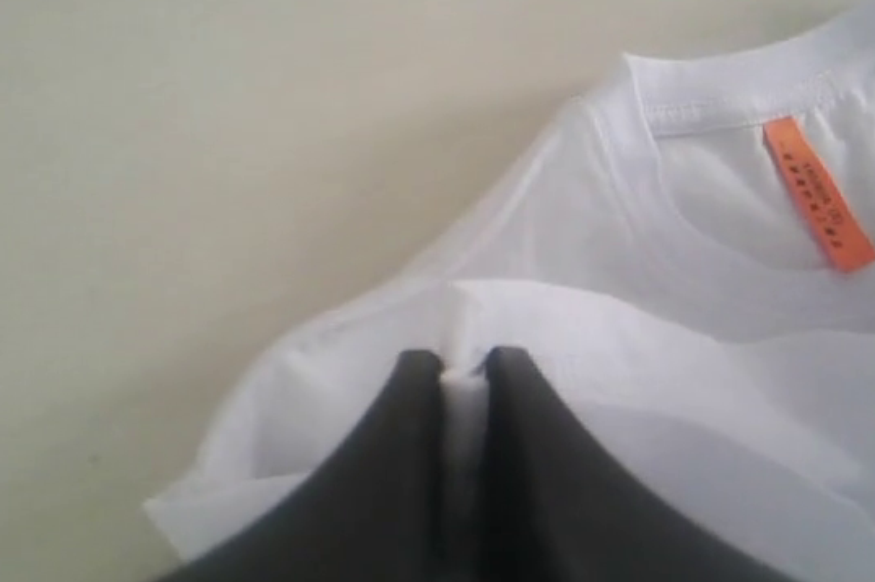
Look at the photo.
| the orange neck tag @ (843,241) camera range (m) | 0.268 |
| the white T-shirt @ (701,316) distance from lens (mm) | 248 |
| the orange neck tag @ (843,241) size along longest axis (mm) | 57 |
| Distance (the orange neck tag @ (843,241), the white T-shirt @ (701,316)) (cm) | 6.1 |
